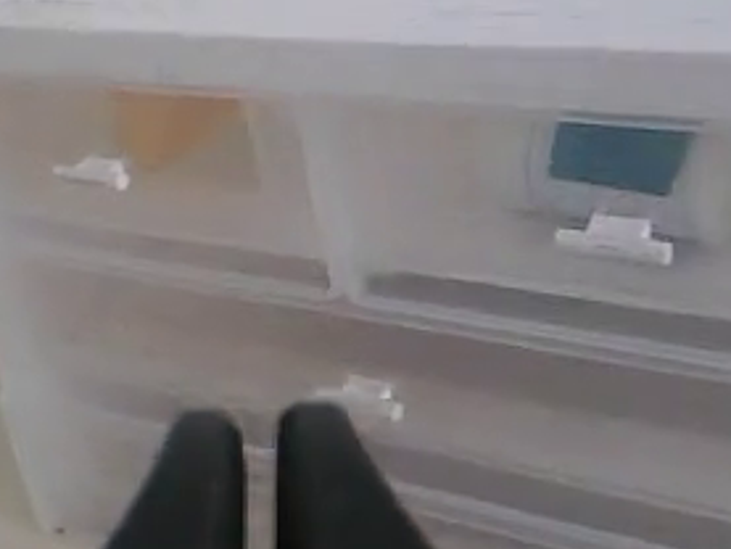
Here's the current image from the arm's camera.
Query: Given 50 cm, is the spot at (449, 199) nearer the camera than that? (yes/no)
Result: yes
